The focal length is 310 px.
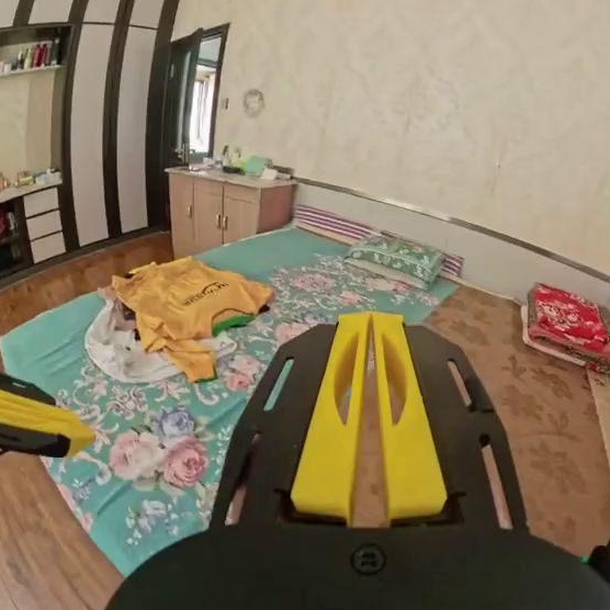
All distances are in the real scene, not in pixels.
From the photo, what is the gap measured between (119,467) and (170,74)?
11.306 ft

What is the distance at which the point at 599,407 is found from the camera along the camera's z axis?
79.3cm

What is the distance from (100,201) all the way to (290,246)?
226.7 centimetres

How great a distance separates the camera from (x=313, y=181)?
85.53 inches

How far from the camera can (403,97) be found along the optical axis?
1.572m

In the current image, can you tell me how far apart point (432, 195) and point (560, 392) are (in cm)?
132.1

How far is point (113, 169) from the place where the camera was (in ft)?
8.799

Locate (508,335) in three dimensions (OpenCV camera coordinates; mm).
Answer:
(951, 138, 1233)

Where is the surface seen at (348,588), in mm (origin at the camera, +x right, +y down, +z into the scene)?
(5, 47, 38)

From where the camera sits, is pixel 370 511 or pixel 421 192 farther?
pixel 421 192

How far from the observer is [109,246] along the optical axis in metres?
2.949

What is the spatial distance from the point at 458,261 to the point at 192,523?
72.09 inches

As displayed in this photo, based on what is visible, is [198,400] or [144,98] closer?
[198,400]

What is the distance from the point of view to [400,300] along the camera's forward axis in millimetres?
1444

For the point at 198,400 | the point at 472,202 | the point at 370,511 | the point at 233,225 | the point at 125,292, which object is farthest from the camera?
the point at 233,225

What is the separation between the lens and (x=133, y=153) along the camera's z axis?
108.93 inches

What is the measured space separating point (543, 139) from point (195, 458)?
202.6 centimetres

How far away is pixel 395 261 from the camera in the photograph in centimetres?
161.4

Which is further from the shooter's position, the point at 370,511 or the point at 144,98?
the point at 144,98

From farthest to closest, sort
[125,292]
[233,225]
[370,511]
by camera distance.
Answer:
[233,225] > [125,292] > [370,511]

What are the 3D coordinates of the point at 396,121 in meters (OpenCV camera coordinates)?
(0.520, -1.143, 1.656)

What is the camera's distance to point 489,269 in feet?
5.310

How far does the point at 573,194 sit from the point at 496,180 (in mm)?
451
